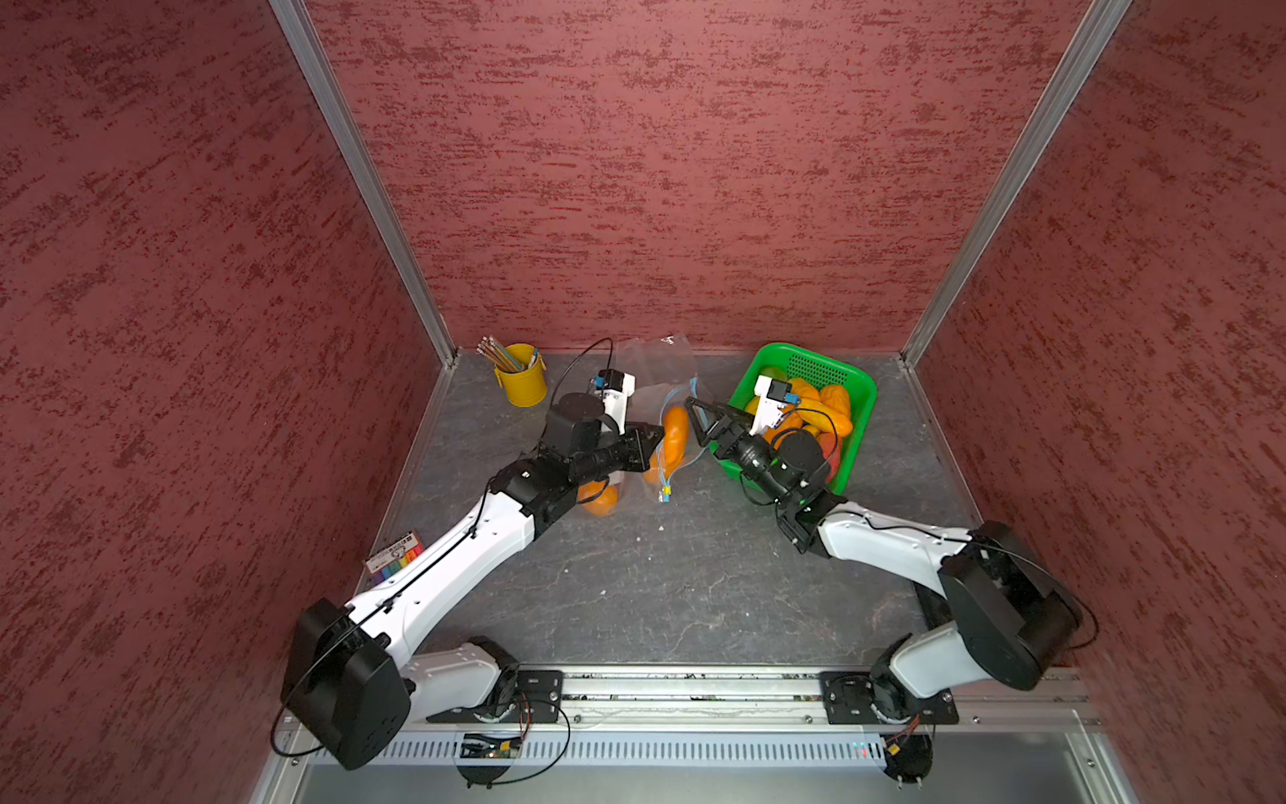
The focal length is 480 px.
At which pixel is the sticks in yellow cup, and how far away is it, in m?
(487, 346), 0.998 m
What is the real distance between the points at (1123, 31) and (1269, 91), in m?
0.252
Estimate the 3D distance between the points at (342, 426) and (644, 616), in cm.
62.9
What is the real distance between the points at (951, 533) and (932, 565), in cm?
4.6
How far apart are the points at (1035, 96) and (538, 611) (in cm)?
121.2
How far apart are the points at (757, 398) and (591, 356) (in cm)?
62.4
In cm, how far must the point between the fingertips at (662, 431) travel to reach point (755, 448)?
14.9
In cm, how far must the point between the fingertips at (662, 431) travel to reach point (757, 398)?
15.8
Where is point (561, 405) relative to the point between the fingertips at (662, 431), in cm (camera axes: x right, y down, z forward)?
-12.2, -4.3, -18.3
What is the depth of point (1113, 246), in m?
0.716
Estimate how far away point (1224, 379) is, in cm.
57.8
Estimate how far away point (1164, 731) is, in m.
0.646
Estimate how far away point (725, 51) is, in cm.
75.1
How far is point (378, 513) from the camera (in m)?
0.985
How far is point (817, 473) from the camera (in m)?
0.618
